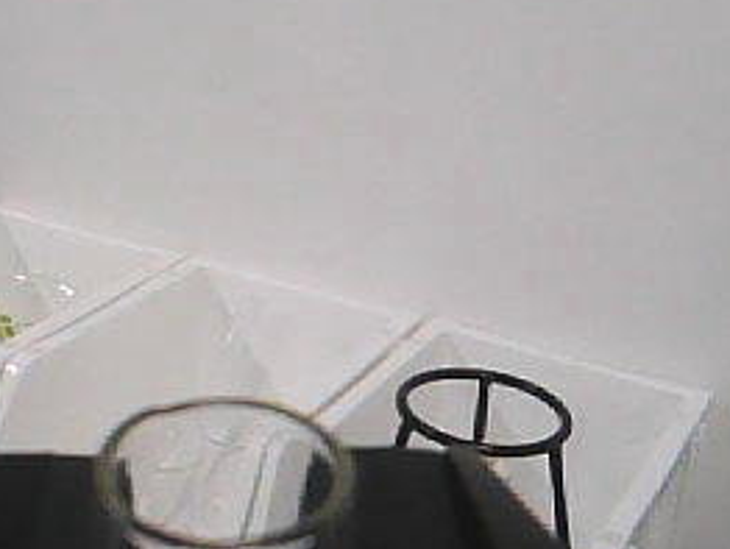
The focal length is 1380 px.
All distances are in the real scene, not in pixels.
What's the length of the vector from the spot at pixel (249, 497) to the spot at pixel (500, 285)? No need to be exact. Tell me briefly.
My estimate is 27 inches.
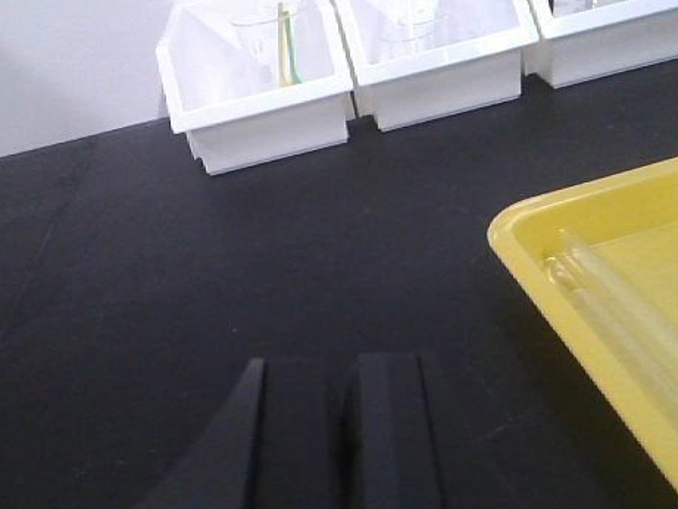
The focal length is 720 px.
What's the length of the vector from the spot at pixel (72, 152) to the spot at pixel (137, 456)? No need to be exact. Tell me briefly.
My estimate is 20 inches.
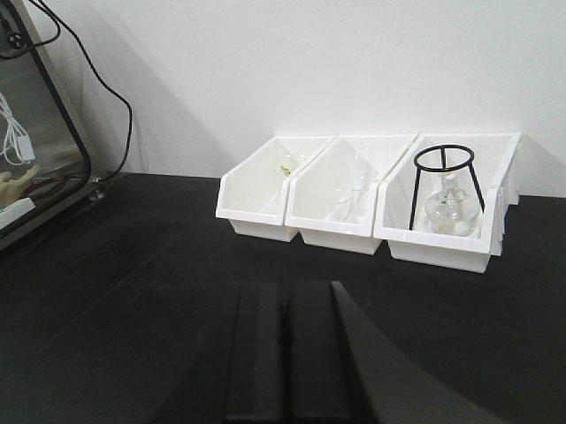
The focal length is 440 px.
What's the length of the vector from the spot at pixel (181, 366) to the spot at pixel (59, 40)? No need to be exact. Tell me briefly.
My estimate is 39 inches.
